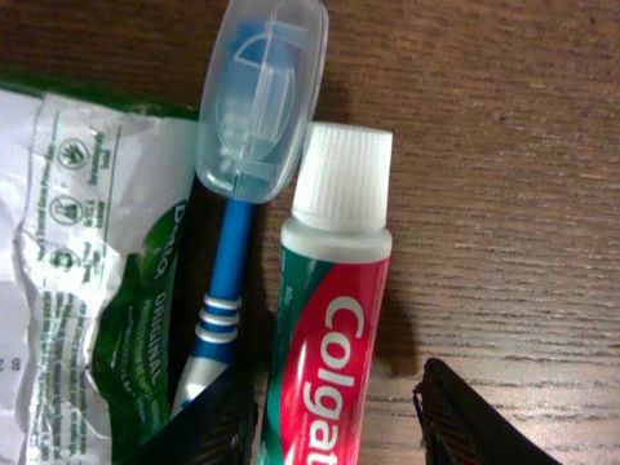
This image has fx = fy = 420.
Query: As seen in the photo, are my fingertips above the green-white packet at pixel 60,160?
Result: no
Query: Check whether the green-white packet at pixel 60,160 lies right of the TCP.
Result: no
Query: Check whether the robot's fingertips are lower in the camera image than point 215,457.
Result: no
